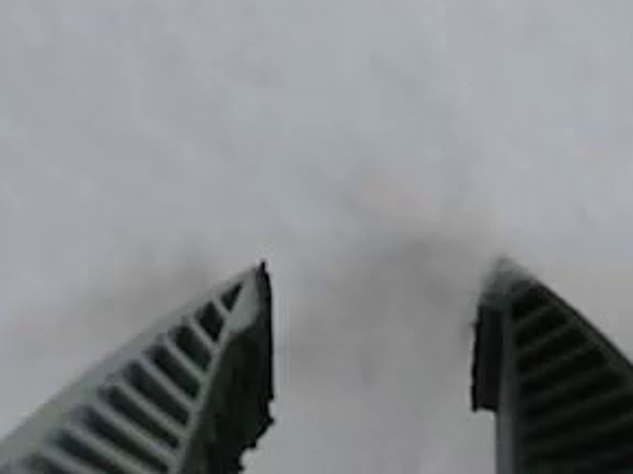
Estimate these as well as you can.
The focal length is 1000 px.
<question>How far is pixel (60, 214) from me, looking through this camera, in mm? Number only.</question>
<answer>110</answer>
<question>Looking at this photo, what's the depth of pixel (173, 466), in mm? Number only.</question>
<answer>95</answer>
<question>what is distance between pixel (173, 466) and pixel (197, 177)
Give it in mm. Number only.</question>
<answer>31</answer>
